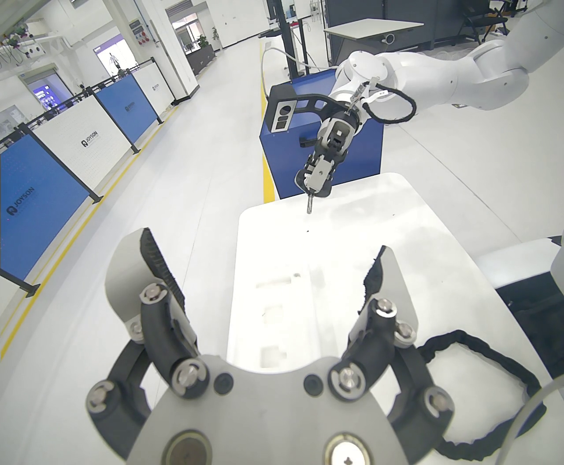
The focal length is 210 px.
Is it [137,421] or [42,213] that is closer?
[137,421]

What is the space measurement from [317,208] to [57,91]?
6.906m

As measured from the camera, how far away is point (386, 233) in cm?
58.0

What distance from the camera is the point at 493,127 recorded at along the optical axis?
1627mm

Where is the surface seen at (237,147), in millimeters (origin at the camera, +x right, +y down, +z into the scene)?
(-417, -1140, 2689)

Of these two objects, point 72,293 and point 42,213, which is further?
point 42,213

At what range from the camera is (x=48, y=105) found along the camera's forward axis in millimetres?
3908

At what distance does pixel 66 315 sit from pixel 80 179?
2.068 m

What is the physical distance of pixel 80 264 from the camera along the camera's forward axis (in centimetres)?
200.6

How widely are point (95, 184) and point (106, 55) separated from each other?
13.898 ft

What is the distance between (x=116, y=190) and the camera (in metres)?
2.958

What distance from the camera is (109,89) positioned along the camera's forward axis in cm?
338.6

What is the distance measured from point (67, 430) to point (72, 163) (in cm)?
304.9

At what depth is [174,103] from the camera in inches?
212.04

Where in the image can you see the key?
(309, 203)

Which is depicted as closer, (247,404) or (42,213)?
(247,404)

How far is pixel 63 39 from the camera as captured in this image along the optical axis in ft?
13.769

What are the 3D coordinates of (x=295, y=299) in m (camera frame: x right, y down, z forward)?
(0.062, 0.149, 0.498)
